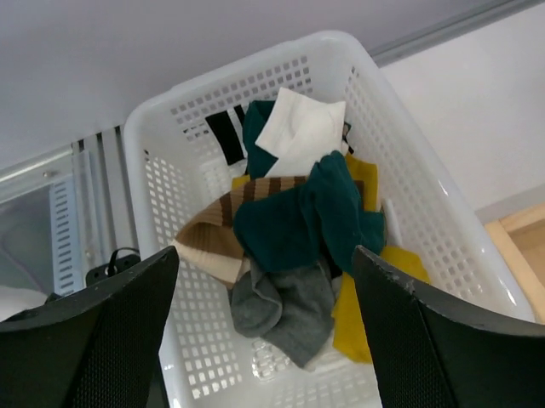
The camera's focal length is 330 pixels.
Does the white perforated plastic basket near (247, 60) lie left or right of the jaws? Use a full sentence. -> To center on the white perforated plastic basket near (247, 60), the arm must translate left.
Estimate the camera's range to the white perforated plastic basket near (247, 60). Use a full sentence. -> The camera is separated from the white perforated plastic basket near (247, 60) by 0.357 meters.
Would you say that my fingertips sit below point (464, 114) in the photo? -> Yes.
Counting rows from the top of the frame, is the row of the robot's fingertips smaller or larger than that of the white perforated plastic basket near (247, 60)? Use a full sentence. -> The row number is larger for the robot's fingertips.
